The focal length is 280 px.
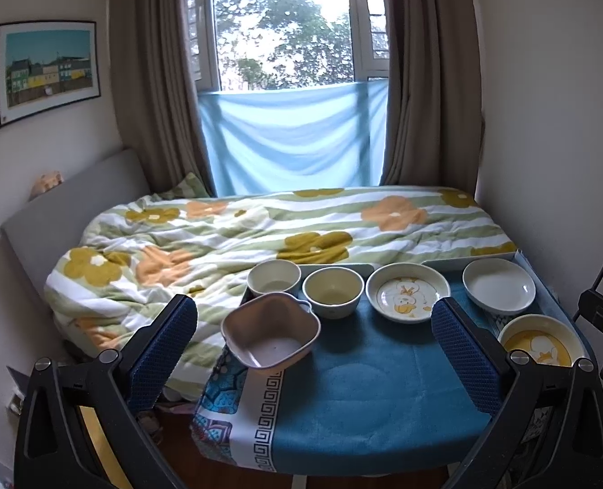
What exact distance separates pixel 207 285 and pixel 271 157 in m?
1.06

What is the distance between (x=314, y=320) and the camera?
519 mm

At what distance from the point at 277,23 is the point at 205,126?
90.2 centimetres

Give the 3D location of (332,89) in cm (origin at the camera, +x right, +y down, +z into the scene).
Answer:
(19.3, -100.2, 158.9)

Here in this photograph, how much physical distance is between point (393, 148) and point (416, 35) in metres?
0.76

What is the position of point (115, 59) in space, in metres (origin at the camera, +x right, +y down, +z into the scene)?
(-1.465, -1.366, 1.411)

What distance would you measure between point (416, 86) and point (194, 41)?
5.209 feet

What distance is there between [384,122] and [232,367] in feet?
5.45

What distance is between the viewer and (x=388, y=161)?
167.6 centimetres

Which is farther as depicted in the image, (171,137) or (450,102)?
(171,137)

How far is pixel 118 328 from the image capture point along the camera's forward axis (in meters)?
0.85

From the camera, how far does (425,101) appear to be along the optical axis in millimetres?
1416

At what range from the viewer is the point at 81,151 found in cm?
124.6

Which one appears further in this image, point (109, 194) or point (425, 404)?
point (109, 194)

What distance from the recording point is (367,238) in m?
1.22

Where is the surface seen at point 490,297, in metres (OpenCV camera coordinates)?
(0.452, 0.138, 0.550)

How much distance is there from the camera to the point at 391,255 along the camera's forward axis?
43.42 inches

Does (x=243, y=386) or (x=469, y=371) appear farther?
(x=243, y=386)

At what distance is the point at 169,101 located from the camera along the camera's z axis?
1577mm

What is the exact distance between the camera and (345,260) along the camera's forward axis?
110.4cm

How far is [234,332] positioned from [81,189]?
134.4 centimetres

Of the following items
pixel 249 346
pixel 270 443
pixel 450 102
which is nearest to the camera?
pixel 270 443

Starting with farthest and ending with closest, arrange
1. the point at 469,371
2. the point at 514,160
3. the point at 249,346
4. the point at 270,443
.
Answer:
the point at 514,160, the point at 249,346, the point at 270,443, the point at 469,371
